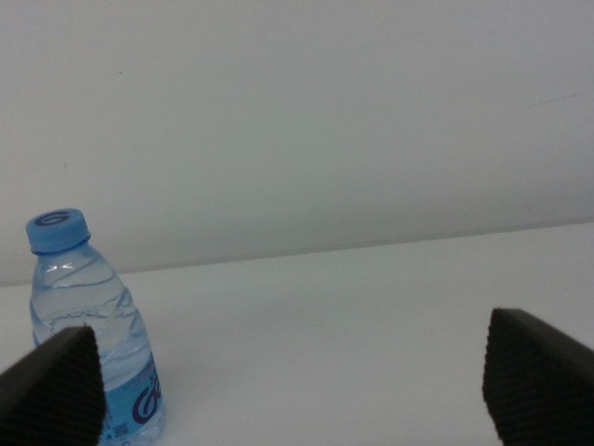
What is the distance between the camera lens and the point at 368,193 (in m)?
0.659

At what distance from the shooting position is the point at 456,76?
2.009 feet

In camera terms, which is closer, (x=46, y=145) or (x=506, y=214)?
(x=46, y=145)

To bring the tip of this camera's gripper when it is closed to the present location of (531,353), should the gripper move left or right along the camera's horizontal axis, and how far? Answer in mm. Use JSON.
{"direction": "right", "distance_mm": 42}

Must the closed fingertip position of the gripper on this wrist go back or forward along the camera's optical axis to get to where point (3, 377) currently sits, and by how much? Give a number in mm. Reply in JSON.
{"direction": "back", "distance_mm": 23}

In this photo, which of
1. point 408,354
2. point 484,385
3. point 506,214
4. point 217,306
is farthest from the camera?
point 506,214

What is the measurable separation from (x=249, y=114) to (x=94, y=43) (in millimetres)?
173

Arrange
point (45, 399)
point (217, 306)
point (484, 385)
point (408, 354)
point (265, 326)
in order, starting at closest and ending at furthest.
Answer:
point (45, 399) → point (484, 385) → point (408, 354) → point (265, 326) → point (217, 306)

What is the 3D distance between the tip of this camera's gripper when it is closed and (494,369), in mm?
41

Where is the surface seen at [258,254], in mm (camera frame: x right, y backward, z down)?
(-47, -676, 38)

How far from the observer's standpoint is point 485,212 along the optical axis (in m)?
0.682

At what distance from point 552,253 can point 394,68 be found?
247 mm

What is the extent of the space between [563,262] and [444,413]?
0.834ft

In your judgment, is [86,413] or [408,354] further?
[408,354]

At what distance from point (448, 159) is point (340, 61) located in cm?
16.9

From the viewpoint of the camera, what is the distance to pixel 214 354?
0.454 meters

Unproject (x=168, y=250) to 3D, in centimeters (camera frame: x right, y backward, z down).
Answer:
(-15.3, -66.2, 3.3)

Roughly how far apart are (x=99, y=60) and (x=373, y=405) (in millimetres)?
428

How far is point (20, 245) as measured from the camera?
638mm

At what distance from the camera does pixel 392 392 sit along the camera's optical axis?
401 mm

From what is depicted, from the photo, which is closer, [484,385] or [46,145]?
[484,385]

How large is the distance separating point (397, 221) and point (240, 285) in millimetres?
222

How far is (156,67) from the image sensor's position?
577 millimetres

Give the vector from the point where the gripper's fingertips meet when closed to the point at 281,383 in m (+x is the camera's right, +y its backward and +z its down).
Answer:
(-0.012, -0.297, 0.087)

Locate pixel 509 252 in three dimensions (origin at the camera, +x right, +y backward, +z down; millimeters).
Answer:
(214, -581, 29)

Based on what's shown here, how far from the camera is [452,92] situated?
0.619 metres

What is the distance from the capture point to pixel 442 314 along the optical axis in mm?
489
